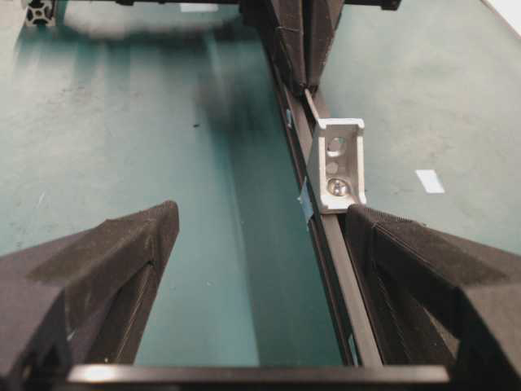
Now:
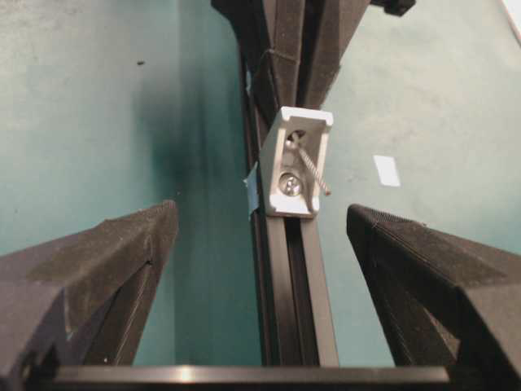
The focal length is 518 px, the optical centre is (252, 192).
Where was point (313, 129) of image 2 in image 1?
[348, 135]
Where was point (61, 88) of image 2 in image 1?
[133, 153]
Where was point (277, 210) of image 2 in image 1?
[329, 208]
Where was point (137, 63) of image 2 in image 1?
[193, 126]
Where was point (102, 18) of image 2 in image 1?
[160, 96]
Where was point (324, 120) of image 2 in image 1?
[356, 125]
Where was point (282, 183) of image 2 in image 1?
[330, 187]
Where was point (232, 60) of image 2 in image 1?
[273, 112]
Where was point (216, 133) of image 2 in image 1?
[268, 170]
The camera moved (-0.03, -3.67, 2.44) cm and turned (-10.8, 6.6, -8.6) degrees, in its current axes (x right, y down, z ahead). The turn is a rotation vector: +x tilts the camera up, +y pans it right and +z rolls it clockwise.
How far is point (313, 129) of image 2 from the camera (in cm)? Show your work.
Same point in image 1: (348, 135)
Lens distortion: small
Without the rotation = (348, 135) rotated by (10.8, -6.6, 8.6) degrees = (305, 46)
Parallax in y = 46 - 129 = -83 px
Pixels from centre = 46 - 192 = -146 px
Depth = (focal length * move down - pixels from centre * move ahead) / parallax = (518 * (-3.67) - (-146) * 2.44) / (-83) = (-1901.06 - (-356.24)) / (-83) = -1544.82 / (-83) = 18.6 cm
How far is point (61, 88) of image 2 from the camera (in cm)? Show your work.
Same point in image 1: (133, 153)
Lens distortion: small
Without the rotation = (133, 153) rotated by (10.8, -6.6, 8.6) degrees = (78, 26)
Parallax in y = 26 - 88 = -62 px
Pixels from centre = 26 - 192 = -166 px
Depth = (focal length * move down - pixels from centre * move ahead) / parallax = (518 * (-3.67) - (-166) * 2.44) / (-62) = (-1901.06 - (-405.04)) / (-62) = -1496.02 / (-62) = 24.1 cm
